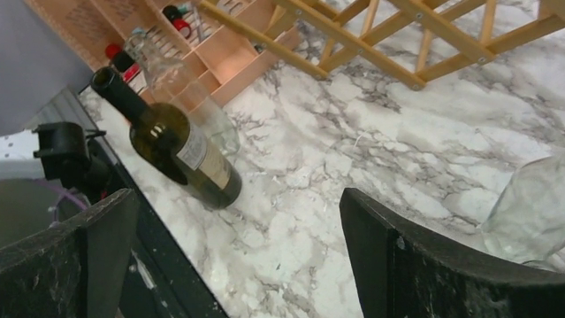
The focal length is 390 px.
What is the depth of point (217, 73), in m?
0.69
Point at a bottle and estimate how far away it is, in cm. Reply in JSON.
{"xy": [172, 145], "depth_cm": 44.1}
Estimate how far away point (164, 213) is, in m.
0.62
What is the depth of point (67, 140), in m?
0.58
